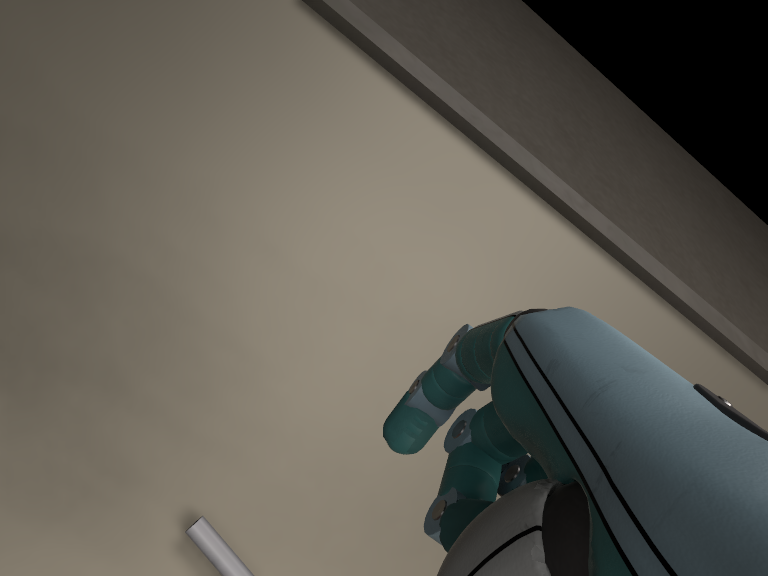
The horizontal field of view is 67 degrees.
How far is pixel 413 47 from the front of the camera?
254.5 centimetres

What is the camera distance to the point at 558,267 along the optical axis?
59.1 cm

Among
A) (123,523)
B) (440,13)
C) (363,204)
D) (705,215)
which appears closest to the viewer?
(123,523)

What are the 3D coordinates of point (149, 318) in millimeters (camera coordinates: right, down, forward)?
(-126, 16, 313)

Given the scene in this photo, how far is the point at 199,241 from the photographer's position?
358mm

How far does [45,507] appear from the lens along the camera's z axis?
0.797 ft

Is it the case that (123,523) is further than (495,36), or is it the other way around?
(495,36)

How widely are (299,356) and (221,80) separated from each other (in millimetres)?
234

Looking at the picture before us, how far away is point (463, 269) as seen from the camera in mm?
497

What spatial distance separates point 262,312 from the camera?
35.7 centimetres

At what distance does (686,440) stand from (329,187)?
393mm

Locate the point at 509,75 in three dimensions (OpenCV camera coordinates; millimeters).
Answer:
(647, -1096, 3009)

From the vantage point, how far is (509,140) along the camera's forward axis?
25.57 inches

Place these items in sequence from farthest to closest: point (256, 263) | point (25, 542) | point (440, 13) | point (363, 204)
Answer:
1. point (440, 13)
2. point (363, 204)
3. point (256, 263)
4. point (25, 542)

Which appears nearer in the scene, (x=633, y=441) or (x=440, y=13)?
(x=633, y=441)

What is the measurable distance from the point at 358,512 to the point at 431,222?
0.264 meters

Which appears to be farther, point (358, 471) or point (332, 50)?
point (332, 50)

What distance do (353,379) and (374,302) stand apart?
0.223ft

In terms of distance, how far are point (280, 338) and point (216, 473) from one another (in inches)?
3.59

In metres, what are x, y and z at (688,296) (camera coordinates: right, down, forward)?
(0.367, 0.010, 0.704)

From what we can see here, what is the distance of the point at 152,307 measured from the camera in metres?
0.317

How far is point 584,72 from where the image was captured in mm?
3773

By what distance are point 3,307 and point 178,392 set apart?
0.294ft
